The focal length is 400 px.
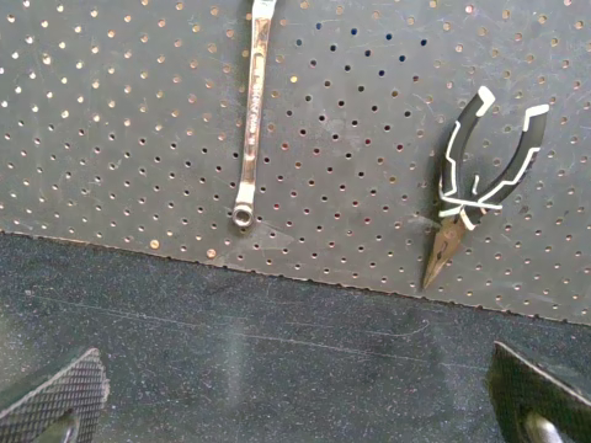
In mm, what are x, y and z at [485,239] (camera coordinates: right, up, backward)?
(161, -15, -340)

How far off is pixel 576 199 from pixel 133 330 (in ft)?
1.184

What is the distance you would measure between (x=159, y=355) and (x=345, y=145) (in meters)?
0.209

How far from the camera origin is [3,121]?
32.7cm

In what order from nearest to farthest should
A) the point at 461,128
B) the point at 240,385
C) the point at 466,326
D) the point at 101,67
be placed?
1. the point at 240,385
2. the point at 461,128
3. the point at 101,67
4. the point at 466,326

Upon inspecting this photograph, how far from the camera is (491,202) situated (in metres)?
0.295

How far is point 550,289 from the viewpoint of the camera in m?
0.353

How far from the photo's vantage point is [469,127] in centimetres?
28.3

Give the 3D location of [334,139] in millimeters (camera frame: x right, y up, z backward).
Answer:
(31, 65, -318)

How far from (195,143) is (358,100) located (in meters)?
0.135

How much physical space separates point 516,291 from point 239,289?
0.801ft

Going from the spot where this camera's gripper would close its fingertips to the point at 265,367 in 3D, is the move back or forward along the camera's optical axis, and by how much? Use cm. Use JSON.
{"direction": "forward", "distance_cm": 18.1}

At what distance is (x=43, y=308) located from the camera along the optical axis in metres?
0.295

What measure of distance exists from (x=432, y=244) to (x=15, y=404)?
321mm

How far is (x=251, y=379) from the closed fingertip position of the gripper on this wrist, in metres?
0.188

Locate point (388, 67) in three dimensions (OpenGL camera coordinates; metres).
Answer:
(0.069, 0.115, -0.298)

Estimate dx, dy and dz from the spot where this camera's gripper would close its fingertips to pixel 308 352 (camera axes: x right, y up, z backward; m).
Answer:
(0.011, -0.061, -0.198)

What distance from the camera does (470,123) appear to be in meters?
0.282

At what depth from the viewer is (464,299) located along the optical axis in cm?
36.1

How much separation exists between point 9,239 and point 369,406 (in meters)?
0.342

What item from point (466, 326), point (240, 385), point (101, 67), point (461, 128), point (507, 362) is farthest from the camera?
point (466, 326)

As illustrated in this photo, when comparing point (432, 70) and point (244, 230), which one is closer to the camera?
point (432, 70)

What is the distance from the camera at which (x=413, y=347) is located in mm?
311

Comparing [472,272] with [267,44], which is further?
[472,272]

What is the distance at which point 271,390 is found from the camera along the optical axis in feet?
0.862

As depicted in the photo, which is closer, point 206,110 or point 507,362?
point 507,362

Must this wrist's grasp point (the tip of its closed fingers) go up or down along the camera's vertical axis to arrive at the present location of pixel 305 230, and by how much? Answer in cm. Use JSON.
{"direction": "up", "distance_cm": 2.8}
